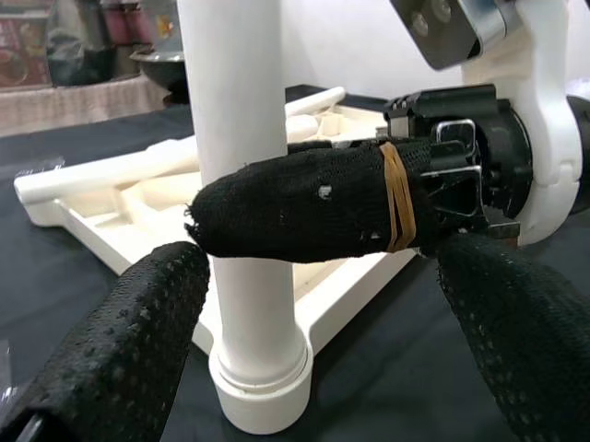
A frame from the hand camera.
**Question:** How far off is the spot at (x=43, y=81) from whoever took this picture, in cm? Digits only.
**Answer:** 99.2

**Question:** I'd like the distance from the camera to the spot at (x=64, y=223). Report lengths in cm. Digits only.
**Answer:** 36.1

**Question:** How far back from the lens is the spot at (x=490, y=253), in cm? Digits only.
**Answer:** 8.3

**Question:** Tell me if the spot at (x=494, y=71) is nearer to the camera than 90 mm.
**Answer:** nope

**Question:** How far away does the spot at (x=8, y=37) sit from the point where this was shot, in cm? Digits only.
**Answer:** 92.5

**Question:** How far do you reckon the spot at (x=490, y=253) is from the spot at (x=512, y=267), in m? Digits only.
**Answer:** 0.008

